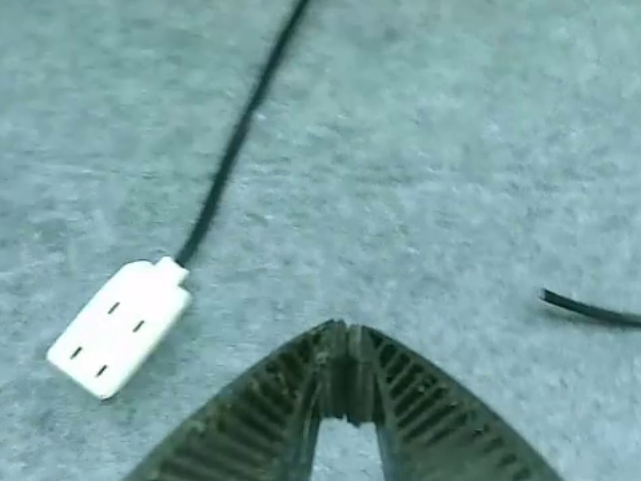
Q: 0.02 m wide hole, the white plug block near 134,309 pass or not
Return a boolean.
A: False
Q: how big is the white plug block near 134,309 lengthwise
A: 0.062 m
